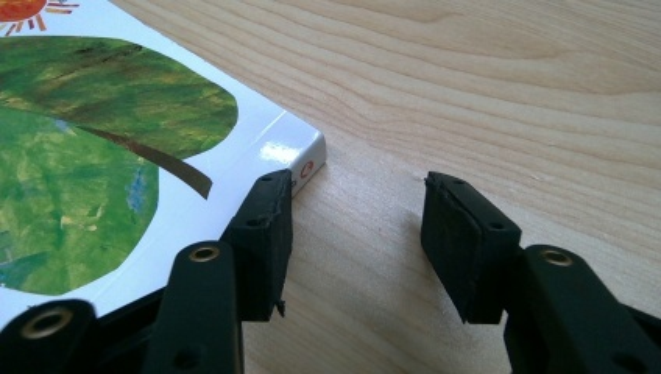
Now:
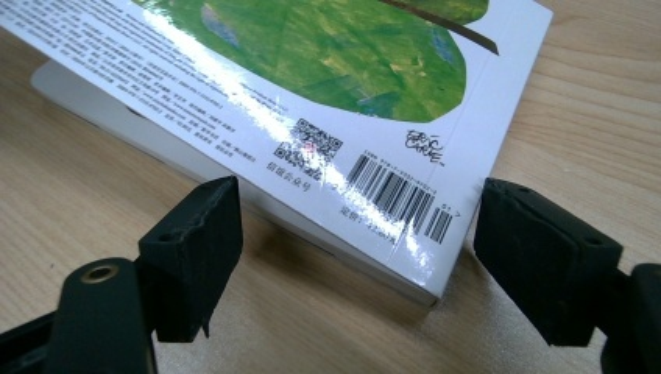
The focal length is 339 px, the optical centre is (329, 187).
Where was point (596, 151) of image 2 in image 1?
[449, 159]
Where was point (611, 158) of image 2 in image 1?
[463, 165]
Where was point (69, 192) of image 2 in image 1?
out of view
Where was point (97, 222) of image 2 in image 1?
out of view
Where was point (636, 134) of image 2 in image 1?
[489, 139]
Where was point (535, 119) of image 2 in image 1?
[396, 128]
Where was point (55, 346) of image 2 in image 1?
on the gripper
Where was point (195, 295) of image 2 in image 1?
on the gripper
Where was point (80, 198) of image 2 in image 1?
out of view
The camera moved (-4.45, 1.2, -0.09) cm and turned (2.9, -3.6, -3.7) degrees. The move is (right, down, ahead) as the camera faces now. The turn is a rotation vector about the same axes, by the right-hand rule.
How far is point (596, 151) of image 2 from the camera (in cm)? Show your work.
Match in image 1: (449, 159)
Lens distortion: small
Corrected for the turn = (449, 159) rotated by (-2.9, 3.6, 3.7) degrees = (474, 184)
Parallax in x = 474 - 596 = -122 px
Pixels from centre = 474 - 329 = 145 px
Depth = (focal length * move right - pixels from centre * move ahead) / parallax = (339 * (-4.45) - 145 * (-0.09)) / (-122) = (-1508.55 - (-13.05)) / (-122) = -1495.5 / (-122) = 12.3 cm
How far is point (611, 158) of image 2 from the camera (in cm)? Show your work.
Match in image 1: (463, 165)
Lens distortion: small
Corrected for the turn = (463, 165) rotated by (-2.9, 3.6, 3.7) degrees = (489, 191)
Parallax in x = 489 - 611 = -122 px
Pixels from centre = 489 - 329 = 160 px
Depth = (focal length * move right - pixels from centre * move ahead) / parallax = (339 * (-4.45) - 160 * (-0.09)) / (-122) = (-1508.55 - (-14.4)) / (-122) = -1494.15 / (-122) = 12.2 cm
